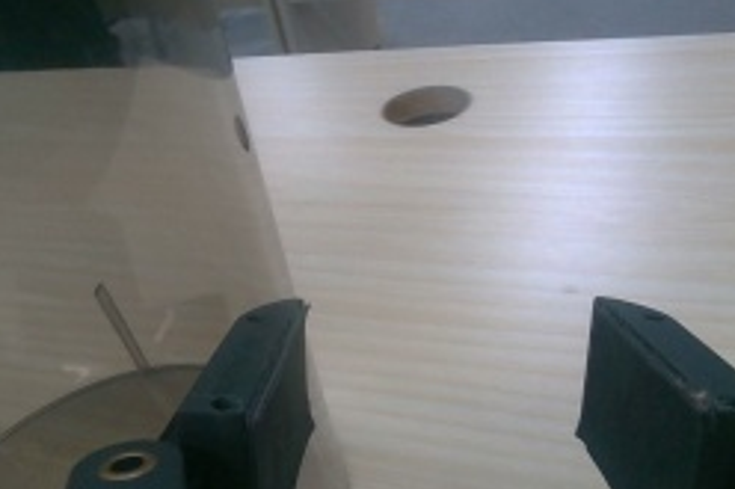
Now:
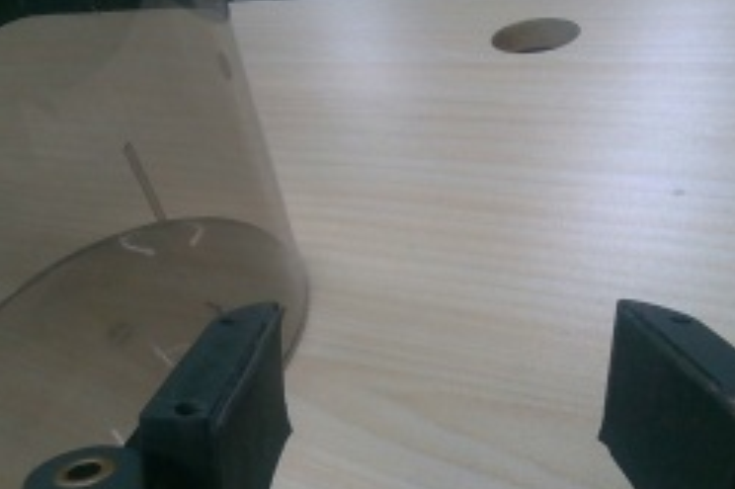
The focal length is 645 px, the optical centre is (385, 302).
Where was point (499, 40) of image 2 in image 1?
[389, 111]
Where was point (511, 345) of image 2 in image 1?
out of view
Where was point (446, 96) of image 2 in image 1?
[334, 177]
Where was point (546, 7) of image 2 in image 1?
[437, 73]
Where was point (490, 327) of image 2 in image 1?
[375, 466]
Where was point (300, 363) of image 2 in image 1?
out of view
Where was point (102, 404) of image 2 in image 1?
out of view
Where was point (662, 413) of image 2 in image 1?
on the gripper
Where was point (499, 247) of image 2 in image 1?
[386, 363]
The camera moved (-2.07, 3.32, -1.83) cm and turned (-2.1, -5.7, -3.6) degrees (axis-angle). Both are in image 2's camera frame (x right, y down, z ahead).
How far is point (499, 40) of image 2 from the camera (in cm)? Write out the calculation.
Match in image 1: (389, 111)
Lens distortion: small
Without the rotation = (389, 111) rotated by (2.1, 5.7, 3.6) degrees = (467, 86)
Shift in y = 86 - 40 = 46 px
Pixels from centre = 86 - 302 = -216 px
Depth = (focal length * move down - pixels from centre * move ahead) / shift = (645 * 3.32 - (-216) * (-1.83)) / 46 = (2141.4 - 395.28) / 46 = 1746.12 / 46 = 38.0 cm
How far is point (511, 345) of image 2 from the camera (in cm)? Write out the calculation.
Match in image 1: out of view, so can't triangulate
Depth by eye ~ 20.0 cm
